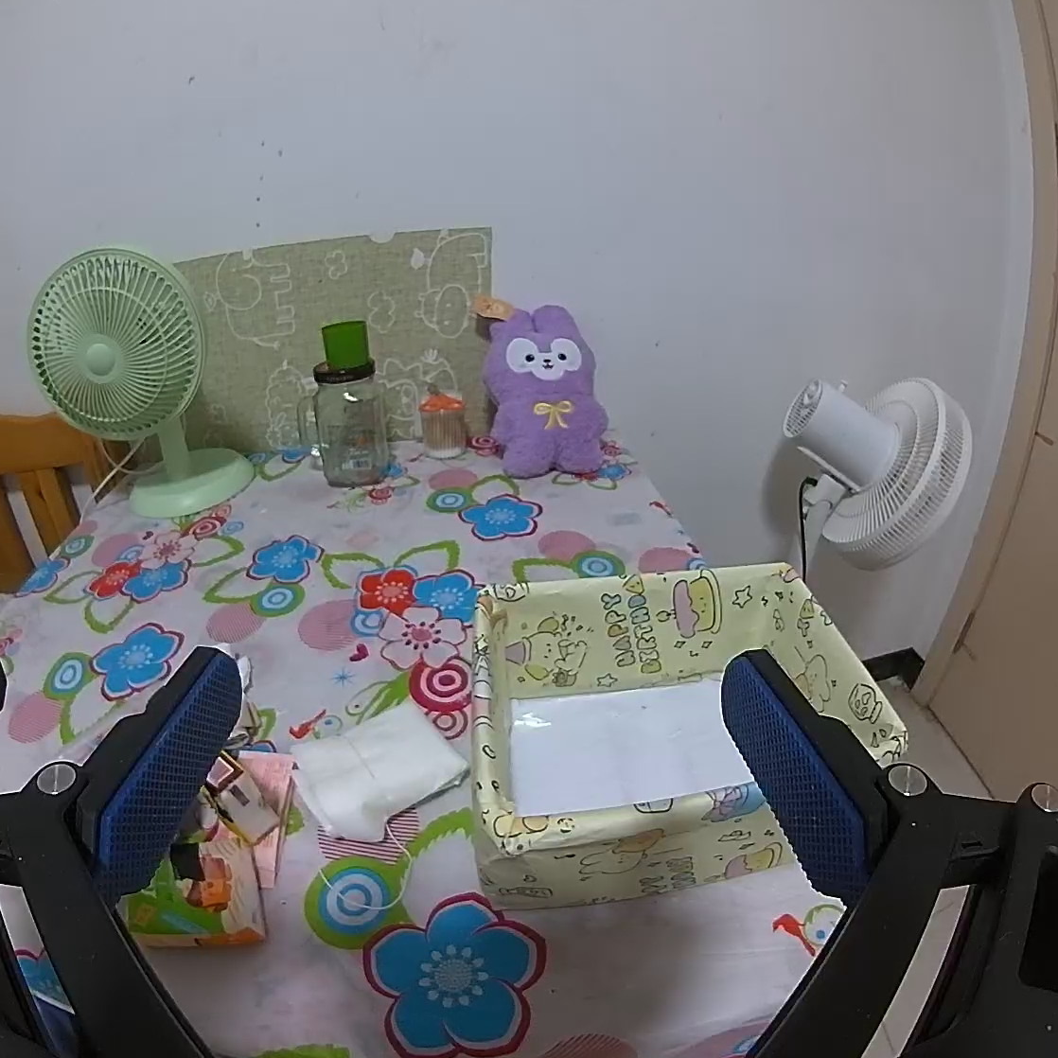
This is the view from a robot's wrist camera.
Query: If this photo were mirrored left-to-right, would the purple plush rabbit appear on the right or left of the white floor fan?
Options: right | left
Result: right
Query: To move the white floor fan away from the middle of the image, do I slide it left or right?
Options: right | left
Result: right
